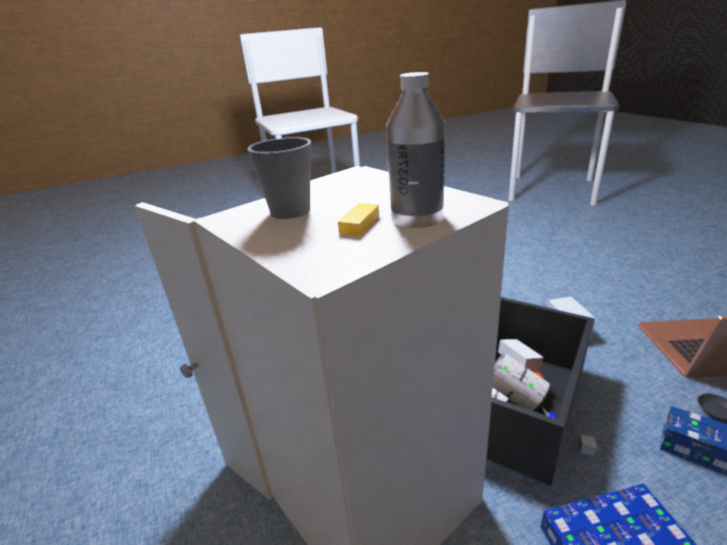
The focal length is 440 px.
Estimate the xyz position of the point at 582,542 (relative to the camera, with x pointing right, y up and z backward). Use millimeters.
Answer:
(366, -453, -733)

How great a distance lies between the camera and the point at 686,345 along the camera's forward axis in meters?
1.19

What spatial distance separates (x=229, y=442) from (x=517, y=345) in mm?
722

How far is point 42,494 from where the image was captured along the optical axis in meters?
0.95

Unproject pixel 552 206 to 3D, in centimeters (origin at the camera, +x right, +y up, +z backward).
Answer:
(92.2, 32.2, -213.8)

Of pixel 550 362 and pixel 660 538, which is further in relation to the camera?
pixel 550 362

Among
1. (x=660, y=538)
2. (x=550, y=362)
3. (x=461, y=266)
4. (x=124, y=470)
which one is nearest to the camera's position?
(x=461, y=266)

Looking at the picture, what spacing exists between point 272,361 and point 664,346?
1133 millimetres

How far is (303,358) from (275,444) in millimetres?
320

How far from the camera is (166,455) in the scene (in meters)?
1.02

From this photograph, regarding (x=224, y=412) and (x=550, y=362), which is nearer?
(x=224, y=412)

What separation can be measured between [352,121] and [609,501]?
6.002 ft

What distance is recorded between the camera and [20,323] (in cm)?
157.5

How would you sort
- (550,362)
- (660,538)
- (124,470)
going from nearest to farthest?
(660,538)
(124,470)
(550,362)

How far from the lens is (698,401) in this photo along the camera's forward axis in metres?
1.02

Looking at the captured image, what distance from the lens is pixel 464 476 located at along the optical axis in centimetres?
76.7

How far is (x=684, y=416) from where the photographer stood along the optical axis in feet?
3.03

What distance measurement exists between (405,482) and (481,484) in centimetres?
27.4

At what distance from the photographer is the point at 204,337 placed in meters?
0.74

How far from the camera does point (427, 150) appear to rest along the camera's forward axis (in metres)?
0.48

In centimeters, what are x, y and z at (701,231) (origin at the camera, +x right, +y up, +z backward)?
(138.4, 16.9, -179.2)

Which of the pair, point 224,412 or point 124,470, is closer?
point 224,412

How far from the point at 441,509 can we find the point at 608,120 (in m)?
1.85
